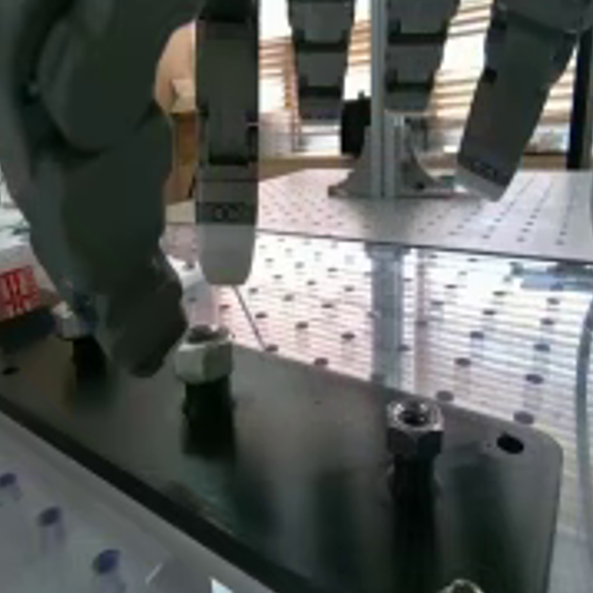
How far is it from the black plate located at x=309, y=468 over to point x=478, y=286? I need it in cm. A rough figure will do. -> Around 16 cm.
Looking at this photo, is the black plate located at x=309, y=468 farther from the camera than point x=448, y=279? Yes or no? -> no
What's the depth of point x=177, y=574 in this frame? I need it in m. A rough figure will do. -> Somewhere near 0.10 m.
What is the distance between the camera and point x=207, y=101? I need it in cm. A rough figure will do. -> Maybe 13 cm.
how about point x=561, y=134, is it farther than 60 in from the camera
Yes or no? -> yes
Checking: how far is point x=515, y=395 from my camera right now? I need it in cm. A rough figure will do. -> 16 cm from the camera.
